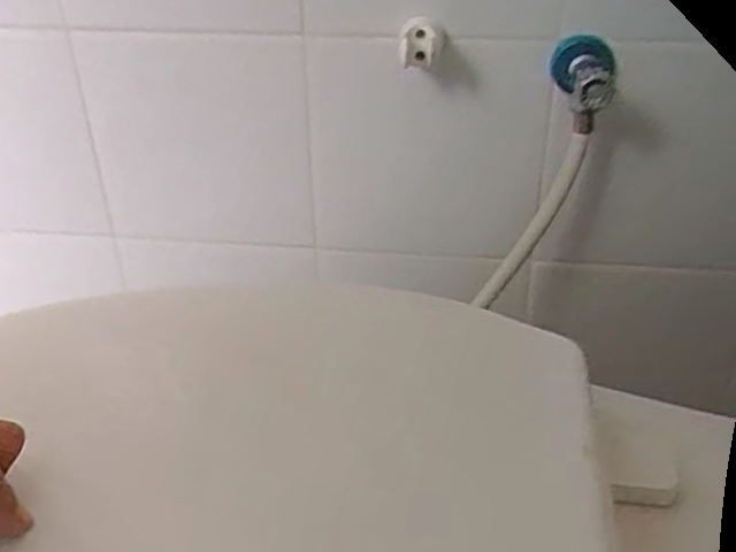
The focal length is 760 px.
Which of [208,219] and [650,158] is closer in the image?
[650,158]

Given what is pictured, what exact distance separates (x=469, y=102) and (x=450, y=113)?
2.4 centimetres

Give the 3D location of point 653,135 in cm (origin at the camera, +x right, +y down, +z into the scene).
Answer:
(23.2, -11.4, 62.0)

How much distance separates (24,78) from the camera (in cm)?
69.3

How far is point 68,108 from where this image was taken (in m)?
0.70

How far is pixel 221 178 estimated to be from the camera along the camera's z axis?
866 mm

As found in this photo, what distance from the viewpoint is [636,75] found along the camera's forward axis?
59.4cm

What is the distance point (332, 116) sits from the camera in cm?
72.4

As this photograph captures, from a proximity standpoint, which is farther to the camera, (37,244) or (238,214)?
(238,214)

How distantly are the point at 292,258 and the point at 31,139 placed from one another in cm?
27.1

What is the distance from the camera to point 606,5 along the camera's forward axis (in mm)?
724

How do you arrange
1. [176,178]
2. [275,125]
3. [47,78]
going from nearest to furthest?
1. [47,78]
2. [275,125]
3. [176,178]

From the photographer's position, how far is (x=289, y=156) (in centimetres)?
79.6

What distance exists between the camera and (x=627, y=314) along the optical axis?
72.4cm

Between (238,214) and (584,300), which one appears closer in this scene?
(584,300)

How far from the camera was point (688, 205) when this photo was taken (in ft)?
2.28

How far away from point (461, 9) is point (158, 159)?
0.39 m

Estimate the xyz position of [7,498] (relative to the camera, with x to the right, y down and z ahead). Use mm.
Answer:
(-156, 96, 331)

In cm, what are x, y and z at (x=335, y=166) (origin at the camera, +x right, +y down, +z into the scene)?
(-3.4, -11.4, 79.2)

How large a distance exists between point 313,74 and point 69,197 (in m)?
0.28

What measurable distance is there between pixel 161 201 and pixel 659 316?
584mm

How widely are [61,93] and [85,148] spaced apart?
54 mm

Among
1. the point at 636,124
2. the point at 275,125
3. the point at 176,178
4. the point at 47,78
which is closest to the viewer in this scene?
the point at 636,124
